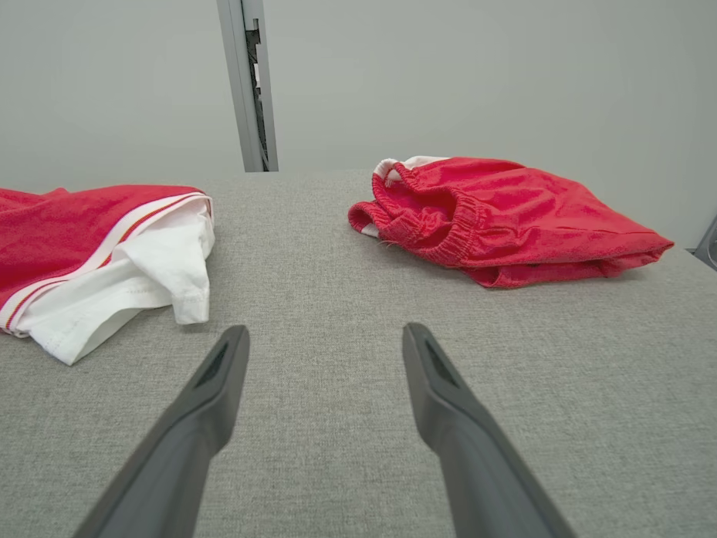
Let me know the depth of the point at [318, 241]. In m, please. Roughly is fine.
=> Looks like 0.28 meters.
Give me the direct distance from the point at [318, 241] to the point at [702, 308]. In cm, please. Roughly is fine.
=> Estimated: 26 centimeters.
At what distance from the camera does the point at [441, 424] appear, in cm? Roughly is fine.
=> The camera is 8 centimeters from the point at [441, 424].
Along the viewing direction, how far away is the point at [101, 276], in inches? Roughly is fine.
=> Around 8 inches.
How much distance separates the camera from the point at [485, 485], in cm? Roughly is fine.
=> I'd say 7 centimeters.
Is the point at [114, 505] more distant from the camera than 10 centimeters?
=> no
